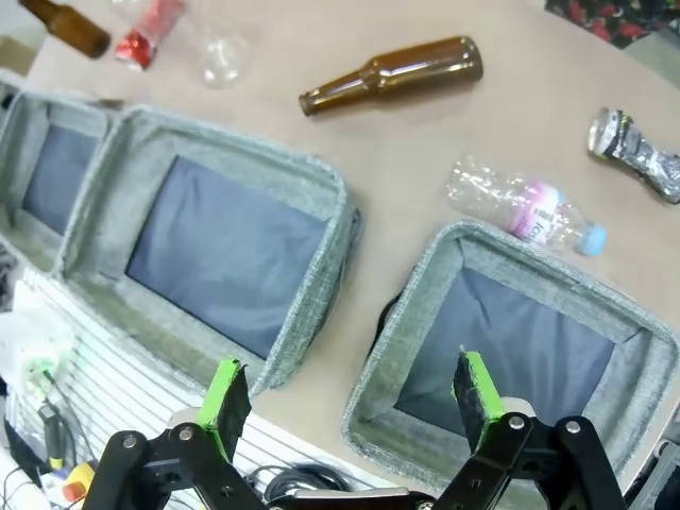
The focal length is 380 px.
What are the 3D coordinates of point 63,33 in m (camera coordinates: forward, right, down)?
(0.387, -0.409, -0.339)

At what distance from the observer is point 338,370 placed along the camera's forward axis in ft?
1.310

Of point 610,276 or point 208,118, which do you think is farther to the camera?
point 208,118

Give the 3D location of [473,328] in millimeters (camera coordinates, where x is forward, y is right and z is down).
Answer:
(364, 132, 65)

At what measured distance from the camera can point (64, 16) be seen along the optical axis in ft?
1.210

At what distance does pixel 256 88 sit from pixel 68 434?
76.4 centimetres

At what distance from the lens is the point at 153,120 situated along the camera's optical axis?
371mm

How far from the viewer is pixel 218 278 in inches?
16.57

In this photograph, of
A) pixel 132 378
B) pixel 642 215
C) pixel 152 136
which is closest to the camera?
pixel 642 215

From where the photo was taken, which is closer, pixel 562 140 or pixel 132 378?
pixel 562 140

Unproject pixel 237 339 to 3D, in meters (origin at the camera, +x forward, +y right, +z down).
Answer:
(0.412, -0.114, 0.085)

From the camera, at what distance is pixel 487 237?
30.4 cm

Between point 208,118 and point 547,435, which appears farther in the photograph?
point 208,118

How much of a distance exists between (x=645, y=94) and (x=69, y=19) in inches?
31.03

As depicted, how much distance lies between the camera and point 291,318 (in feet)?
0.972

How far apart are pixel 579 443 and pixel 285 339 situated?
242 mm

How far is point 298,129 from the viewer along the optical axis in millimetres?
415

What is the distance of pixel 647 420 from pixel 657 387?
0.033 m

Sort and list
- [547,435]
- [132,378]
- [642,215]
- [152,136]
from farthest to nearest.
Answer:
[132,378]
[152,136]
[642,215]
[547,435]

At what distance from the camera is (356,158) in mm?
402

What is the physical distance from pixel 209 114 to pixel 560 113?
0.416 meters

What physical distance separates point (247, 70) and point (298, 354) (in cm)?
34.3

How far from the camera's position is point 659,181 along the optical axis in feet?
0.993
